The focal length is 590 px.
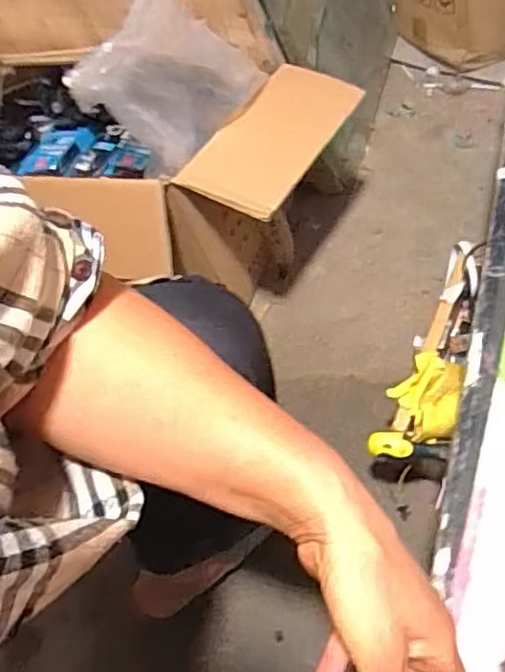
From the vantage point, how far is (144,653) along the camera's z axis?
0.74 m

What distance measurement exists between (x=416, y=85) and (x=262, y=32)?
506 mm

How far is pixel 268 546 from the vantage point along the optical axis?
2.453ft

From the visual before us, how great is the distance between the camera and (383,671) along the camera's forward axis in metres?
0.28

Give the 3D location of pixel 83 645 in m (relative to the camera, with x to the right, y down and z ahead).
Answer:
(-0.181, 0.340, 0.761)

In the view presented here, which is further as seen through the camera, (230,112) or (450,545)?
(230,112)

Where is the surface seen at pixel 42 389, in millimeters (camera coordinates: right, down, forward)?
(-105, 24, 333)

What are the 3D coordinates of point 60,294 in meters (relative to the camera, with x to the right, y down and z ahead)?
(-0.096, -0.024, 0.324)

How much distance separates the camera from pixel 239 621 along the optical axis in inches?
28.58

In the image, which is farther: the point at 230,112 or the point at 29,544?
the point at 230,112

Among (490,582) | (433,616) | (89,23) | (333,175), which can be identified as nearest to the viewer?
(433,616)

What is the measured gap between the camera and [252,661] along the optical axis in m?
0.70

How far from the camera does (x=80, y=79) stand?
602 millimetres

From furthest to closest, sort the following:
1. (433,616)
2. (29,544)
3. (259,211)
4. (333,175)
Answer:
(333,175)
(259,211)
(433,616)
(29,544)

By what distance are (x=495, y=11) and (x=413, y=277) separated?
0.56 metres

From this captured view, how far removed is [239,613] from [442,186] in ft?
2.29

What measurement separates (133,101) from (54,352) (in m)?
0.41

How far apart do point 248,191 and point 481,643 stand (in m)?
0.48

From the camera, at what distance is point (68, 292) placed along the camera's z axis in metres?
0.33

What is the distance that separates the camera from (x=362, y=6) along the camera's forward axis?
101.9 centimetres

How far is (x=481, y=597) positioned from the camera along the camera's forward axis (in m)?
0.39

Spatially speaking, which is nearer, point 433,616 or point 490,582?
point 433,616

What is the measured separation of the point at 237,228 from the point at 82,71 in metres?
0.32
